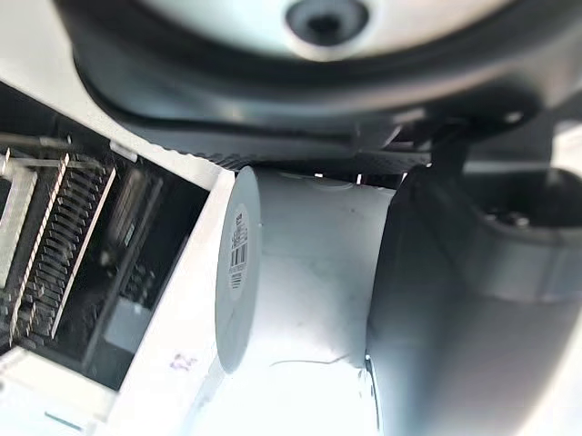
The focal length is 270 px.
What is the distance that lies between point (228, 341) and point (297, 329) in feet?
0.089

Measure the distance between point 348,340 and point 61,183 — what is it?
723 millimetres

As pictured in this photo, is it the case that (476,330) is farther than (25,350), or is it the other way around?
(25,350)

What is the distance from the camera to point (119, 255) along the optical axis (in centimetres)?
59.9

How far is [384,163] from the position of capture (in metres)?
0.070

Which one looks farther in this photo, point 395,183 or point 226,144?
point 395,183

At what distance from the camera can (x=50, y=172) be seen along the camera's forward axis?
55.5cm

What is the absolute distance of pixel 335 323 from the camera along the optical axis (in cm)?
6.7

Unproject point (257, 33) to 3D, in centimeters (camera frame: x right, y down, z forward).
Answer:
(-0.7, -3.2, 4.4)

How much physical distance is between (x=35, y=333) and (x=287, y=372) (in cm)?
88.1

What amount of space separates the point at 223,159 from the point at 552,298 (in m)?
0.077

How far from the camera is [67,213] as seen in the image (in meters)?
0.582

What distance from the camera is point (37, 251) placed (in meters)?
0.599

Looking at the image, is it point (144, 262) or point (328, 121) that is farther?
point (144, 262)

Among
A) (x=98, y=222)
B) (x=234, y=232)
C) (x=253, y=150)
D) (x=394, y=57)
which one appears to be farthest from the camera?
(x=98, y=222)

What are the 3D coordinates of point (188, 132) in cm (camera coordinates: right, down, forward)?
(-2.5, -2.2, 5.9)

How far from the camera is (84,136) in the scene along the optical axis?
543mm

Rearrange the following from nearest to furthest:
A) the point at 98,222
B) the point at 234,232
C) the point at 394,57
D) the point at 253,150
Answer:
1. the point at 394,57
2. the point at 253,150
3. the point at 234,232
4. the point at 98,222

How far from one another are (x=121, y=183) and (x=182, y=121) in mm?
623

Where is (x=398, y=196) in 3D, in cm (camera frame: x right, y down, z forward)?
(2.1, -0.7, 5.8)

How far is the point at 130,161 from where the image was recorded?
0.556 meters

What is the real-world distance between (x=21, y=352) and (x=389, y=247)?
3.185 ft

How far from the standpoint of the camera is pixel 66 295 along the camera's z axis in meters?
0.621
